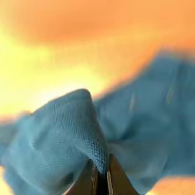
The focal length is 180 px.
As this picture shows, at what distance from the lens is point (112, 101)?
14.72 inches

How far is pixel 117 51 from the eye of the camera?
16.28 inches

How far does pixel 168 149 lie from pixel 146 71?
0.524 feet

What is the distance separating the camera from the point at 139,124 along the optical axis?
0.331 meters

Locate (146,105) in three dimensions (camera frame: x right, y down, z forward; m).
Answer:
(0.095, 0.016, 0.335)

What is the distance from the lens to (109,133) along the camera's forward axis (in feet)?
1.142

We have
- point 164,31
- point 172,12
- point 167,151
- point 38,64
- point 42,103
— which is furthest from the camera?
point 38,64

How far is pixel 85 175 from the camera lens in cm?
6.7

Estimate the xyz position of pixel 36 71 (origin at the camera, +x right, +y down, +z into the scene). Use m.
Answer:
(-0.183, -0.079, 0.535)

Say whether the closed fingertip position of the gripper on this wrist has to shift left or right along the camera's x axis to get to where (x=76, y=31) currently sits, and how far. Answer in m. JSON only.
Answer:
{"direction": "left", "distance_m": 0.056}

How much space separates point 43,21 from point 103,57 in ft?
0.528

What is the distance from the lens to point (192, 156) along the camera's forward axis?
0.917 feet

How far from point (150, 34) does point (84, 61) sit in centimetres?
17.2

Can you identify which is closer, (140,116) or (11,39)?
(140,116)

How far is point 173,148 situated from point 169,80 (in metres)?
0.126

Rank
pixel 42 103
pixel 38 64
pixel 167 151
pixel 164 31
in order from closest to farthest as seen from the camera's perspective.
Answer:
1. pixel 167 151
2. pixel 164 31
3. pixel 42 103
4. pixel 38 64

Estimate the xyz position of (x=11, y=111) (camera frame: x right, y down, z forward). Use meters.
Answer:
(-0.257, 0.043, 0.535)

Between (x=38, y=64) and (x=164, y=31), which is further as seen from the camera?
(x=38, y=64)

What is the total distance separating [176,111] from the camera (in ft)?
1.020

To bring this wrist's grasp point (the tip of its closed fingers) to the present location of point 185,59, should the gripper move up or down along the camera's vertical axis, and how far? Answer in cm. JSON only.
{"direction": "up", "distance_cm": 10.8}

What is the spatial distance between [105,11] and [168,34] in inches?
5.53

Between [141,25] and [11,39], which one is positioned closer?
[141,25]

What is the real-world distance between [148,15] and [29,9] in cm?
24.6

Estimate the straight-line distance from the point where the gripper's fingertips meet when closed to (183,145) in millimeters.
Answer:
246

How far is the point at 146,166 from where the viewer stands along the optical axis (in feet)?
0.945

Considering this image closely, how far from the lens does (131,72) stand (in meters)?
0.380

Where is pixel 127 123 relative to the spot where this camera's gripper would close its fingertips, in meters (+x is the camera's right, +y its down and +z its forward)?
(0.055, 0.015, 0.245)
